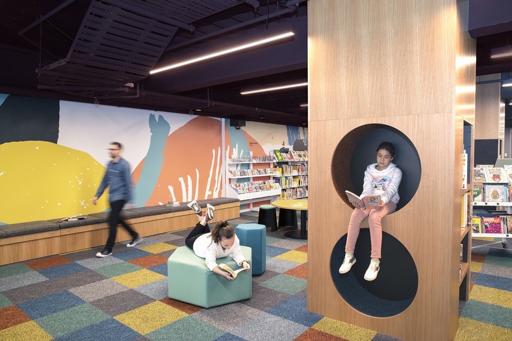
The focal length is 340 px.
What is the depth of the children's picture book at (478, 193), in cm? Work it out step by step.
Endpoints: (478, 183), (478, 202)
True span ≈ 31.8 cm
Span in pixels = 202 - 183 = 19 px
Depth = focal length * true span / span in pixels = 340 * 31.8 / 19 = 569.1 cm
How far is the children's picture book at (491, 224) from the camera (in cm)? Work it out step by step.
Endpoints: (482, 225), (502, 225)
True span ≈ 33.5 cm
Span in pixels = 502 - 482 = 20 px
Depth = focal length * true span / span in pixels = 340 * 33.5 / 20 = 569.5 cm
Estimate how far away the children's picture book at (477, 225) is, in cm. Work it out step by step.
Endpoints: (476, 216), (476, 233)
True span ≈ 28.6 cm
Span in pixels = 233 - 216 = 17 px
Depth = focal length * true span / span in pixels = 340 * 28.6 / 17 = 572.0 cm
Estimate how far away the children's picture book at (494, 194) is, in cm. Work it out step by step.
Endpoints: (484, 193), (505, 193)
True span ≈ 36.2 cm
Span in pixels = 505 - 484 = 21 px
Depth = focal length * true span / span in pixels = 340 * 36.2 / 21 = 586.1 cm
